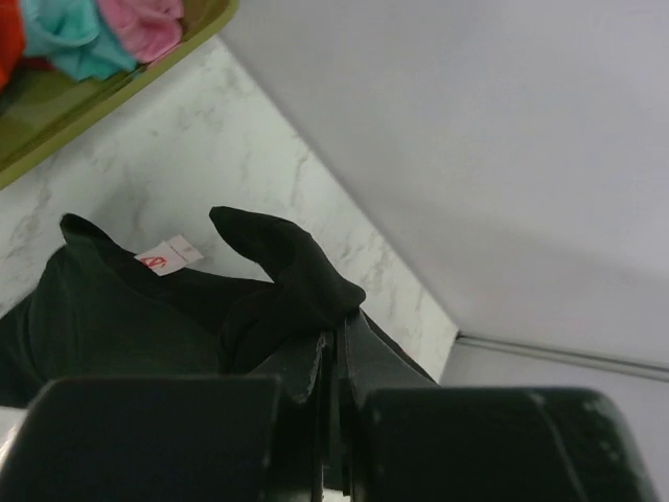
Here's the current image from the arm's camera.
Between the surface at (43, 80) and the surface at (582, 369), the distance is 103.2cm.
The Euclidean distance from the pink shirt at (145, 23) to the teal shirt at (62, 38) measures 8.5cm.
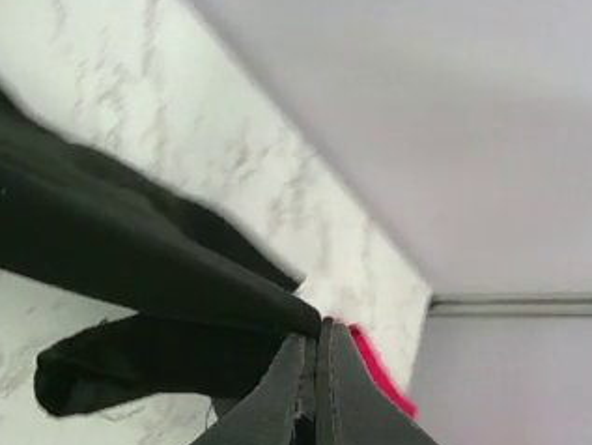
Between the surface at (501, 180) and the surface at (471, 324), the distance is 34.2cm.
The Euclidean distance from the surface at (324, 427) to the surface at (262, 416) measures 0.8cm.
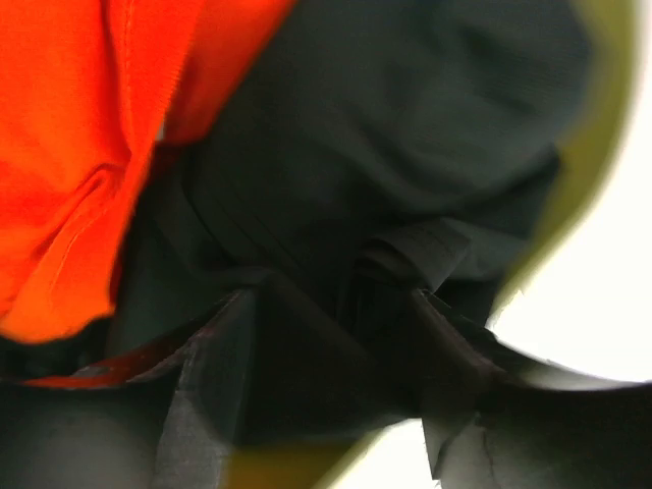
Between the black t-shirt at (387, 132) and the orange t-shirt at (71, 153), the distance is 9.4cm.
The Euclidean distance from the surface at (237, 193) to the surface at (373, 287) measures 5.5cm.
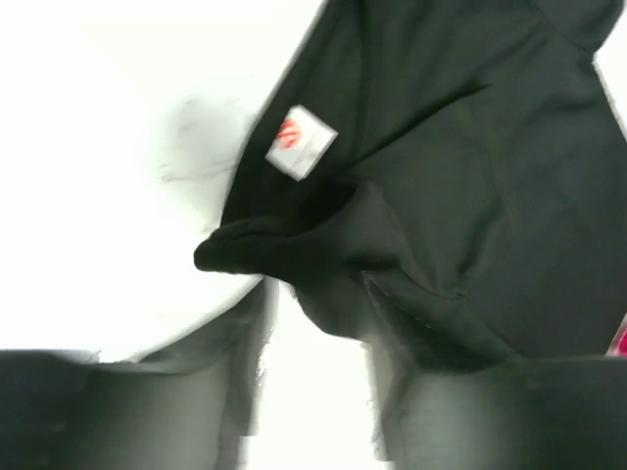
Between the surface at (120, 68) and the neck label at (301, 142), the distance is 9.1cm.
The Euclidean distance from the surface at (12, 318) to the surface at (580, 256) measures 47.6cm.
